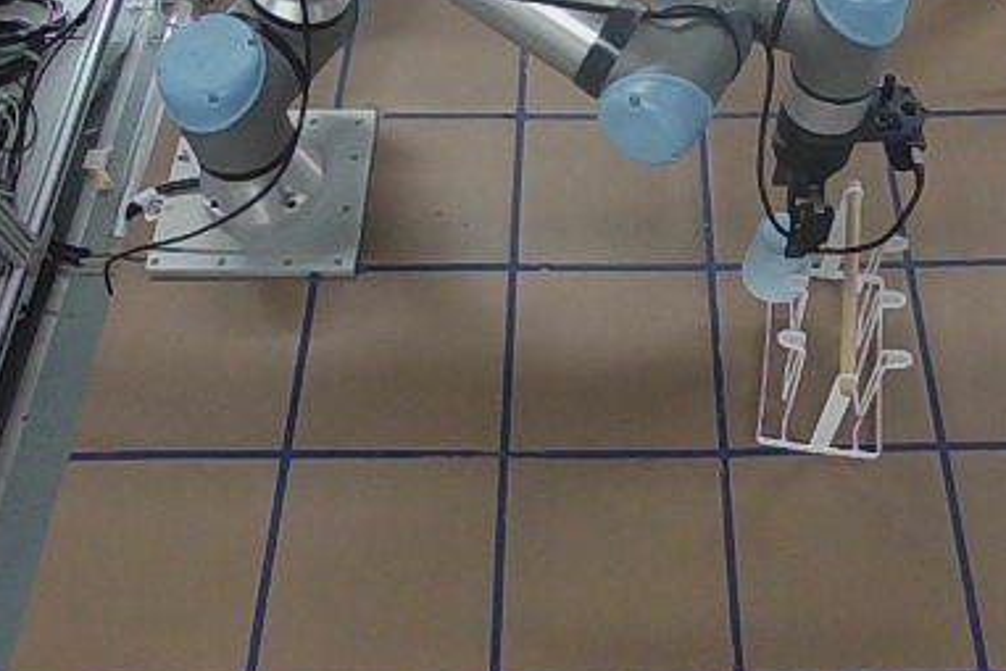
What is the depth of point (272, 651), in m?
0.959
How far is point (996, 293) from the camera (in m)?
1.154
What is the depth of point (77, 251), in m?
2.154
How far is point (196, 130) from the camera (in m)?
1.051
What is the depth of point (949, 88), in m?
1.312
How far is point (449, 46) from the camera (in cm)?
136.3
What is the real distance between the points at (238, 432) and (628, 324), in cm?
45.3
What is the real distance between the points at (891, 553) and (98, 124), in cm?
210.7
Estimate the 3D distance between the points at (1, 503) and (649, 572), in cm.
149.6
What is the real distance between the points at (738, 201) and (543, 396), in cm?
35.9
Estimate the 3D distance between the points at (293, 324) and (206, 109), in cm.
26.3
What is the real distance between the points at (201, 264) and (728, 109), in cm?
69.9
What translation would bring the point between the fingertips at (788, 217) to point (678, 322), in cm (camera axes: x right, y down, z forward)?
-10.5, 11.0, 13.6
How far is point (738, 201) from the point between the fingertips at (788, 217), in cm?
22.4
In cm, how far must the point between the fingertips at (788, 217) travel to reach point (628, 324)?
24.0
